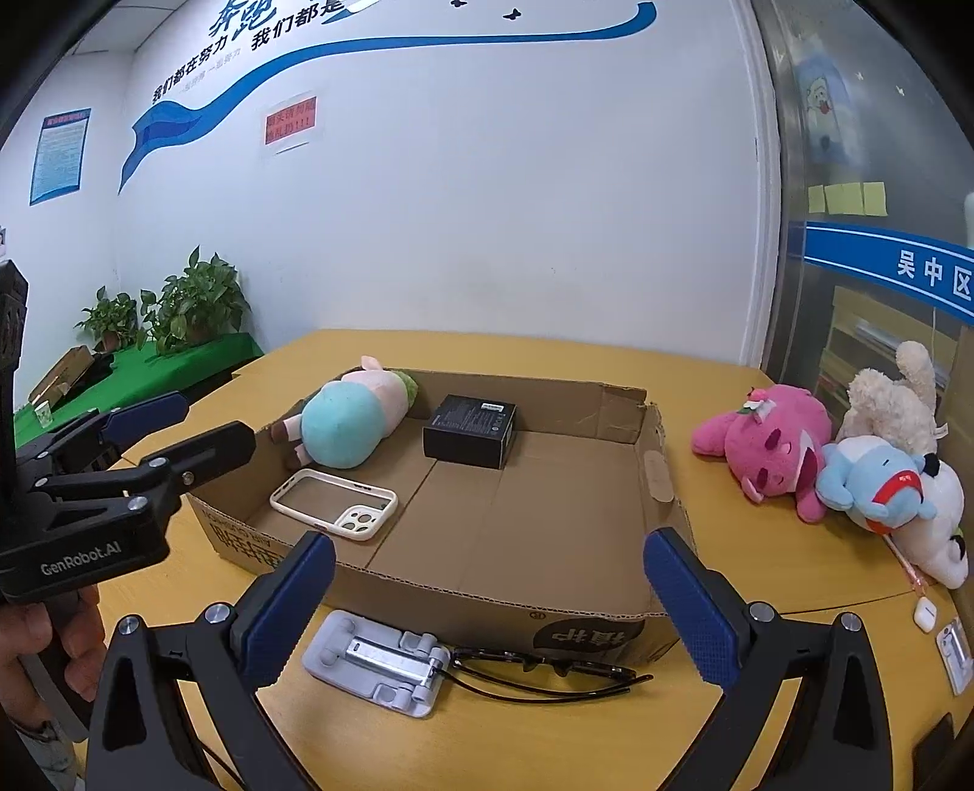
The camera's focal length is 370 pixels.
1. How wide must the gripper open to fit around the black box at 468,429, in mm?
Approx. 102 mm.
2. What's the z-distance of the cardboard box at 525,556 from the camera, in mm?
Approx. 323 mm.
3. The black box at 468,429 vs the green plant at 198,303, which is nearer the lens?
The black box.
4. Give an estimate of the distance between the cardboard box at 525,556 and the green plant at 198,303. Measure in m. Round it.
Approx. 1.28 m.
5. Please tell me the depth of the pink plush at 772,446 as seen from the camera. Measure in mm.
Approx. 342 mm.
